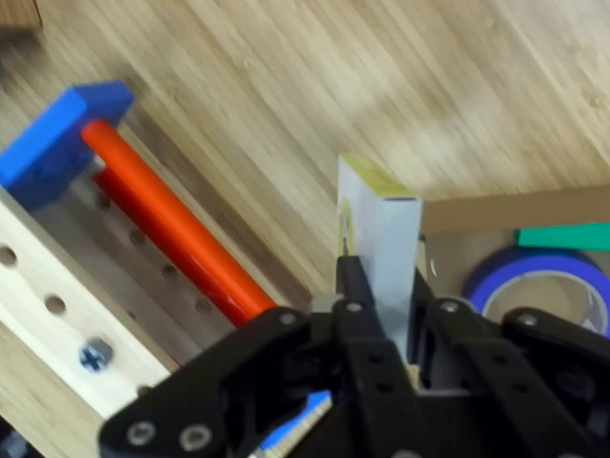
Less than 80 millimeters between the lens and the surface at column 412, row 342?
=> no
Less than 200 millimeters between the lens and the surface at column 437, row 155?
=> no
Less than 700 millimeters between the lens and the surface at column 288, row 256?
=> yes
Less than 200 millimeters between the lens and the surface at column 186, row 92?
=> no
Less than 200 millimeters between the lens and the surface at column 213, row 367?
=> yes
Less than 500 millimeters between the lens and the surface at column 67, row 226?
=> yes
